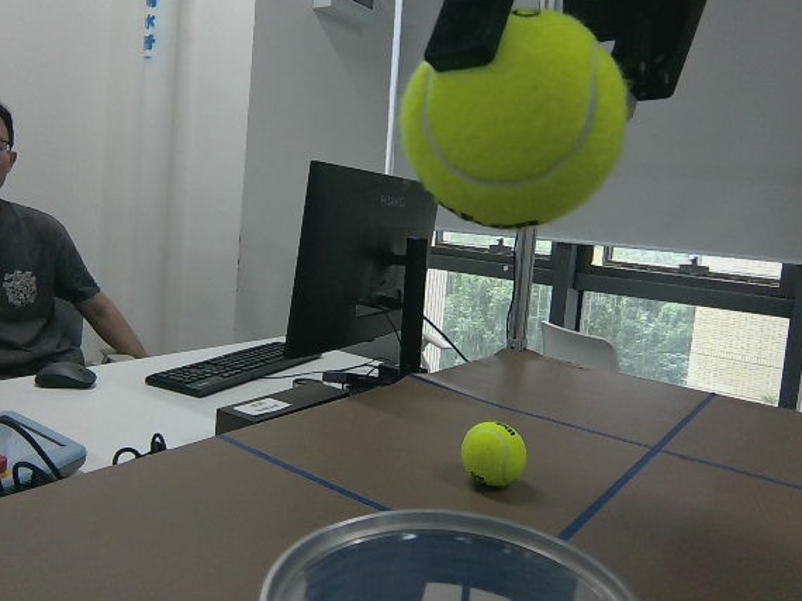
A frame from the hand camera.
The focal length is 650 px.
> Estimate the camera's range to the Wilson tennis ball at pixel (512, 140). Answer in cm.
19.2 cm.
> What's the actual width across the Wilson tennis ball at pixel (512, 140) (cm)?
7.1 cm.
